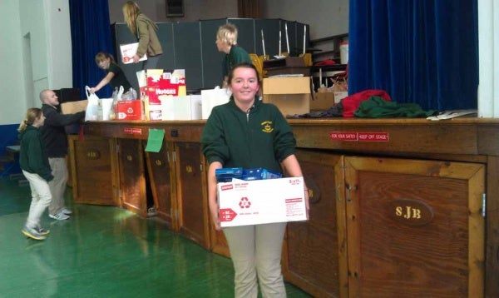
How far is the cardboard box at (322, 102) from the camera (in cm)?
470.3
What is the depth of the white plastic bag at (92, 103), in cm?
500.0
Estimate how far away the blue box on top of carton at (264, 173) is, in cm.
181.6
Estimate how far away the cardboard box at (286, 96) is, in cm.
309.6
